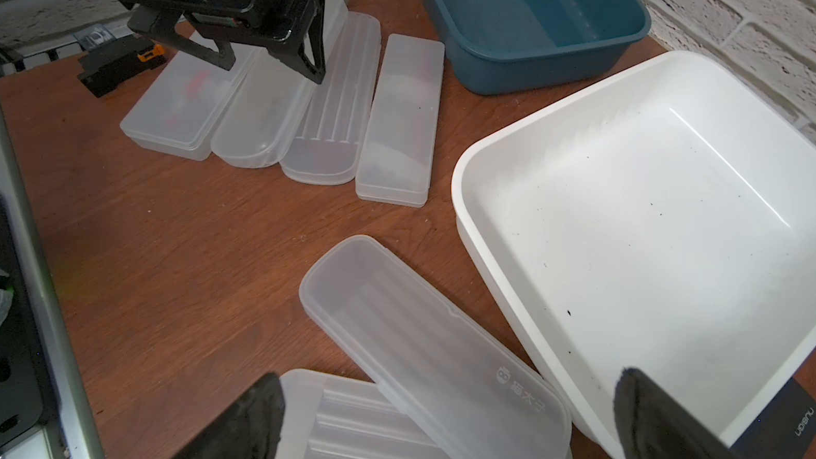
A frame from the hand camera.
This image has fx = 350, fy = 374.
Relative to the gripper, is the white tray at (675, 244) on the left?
No.

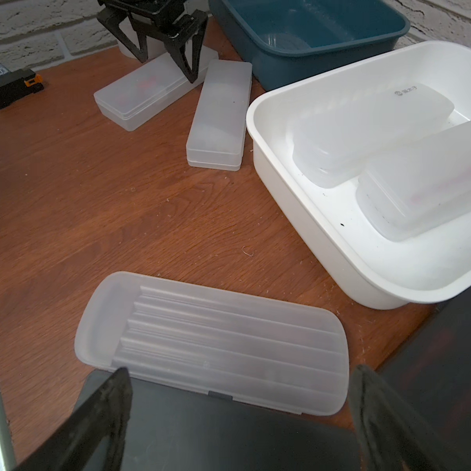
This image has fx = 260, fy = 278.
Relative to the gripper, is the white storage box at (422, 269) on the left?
No.

